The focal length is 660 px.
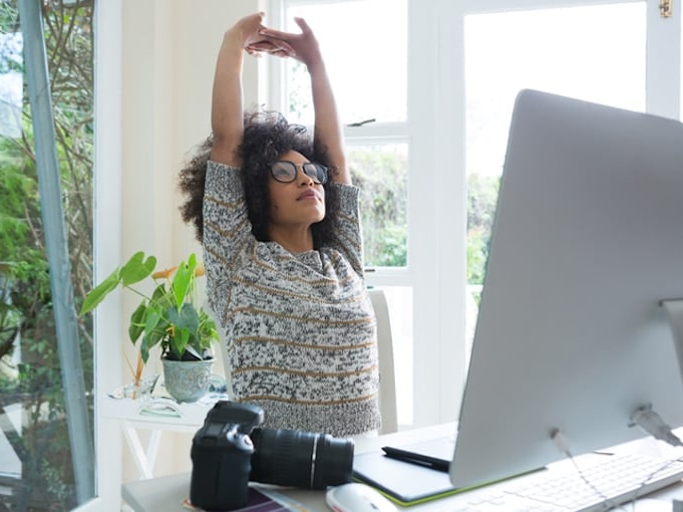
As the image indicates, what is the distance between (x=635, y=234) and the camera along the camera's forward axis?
644mm

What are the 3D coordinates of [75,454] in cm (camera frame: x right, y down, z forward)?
(-86, 65, 213)

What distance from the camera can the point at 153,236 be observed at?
7.49 feet

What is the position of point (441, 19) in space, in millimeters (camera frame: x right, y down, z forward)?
(357, -848, 2358)

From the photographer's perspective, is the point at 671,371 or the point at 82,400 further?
the point at 82,400

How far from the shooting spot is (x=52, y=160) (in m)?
2.01

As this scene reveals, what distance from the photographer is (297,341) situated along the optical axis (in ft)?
4.50

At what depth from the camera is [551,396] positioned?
0.63 m

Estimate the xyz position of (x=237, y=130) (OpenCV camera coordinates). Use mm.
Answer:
(-244, -294, 1546)

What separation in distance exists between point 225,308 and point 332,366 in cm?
27

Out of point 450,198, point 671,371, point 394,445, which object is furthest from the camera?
point 450,198

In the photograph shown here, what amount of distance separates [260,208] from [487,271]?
3.50ft

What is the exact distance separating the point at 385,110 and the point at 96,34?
40.4 inches

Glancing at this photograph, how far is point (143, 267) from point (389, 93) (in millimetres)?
1089

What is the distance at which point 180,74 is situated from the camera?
2380 millimetres

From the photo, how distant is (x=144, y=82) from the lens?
2284mm

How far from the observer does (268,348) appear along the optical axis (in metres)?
1.37

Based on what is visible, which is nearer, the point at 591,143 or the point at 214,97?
the point at 591,143

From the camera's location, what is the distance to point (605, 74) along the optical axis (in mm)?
2264

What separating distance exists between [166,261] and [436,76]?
1.17 meters

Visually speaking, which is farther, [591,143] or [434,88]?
[434,88]

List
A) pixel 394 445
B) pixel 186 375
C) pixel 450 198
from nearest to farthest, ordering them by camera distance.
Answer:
pixel 394 445, pixel 186 375, pixel 450 198

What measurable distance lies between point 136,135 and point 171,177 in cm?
19
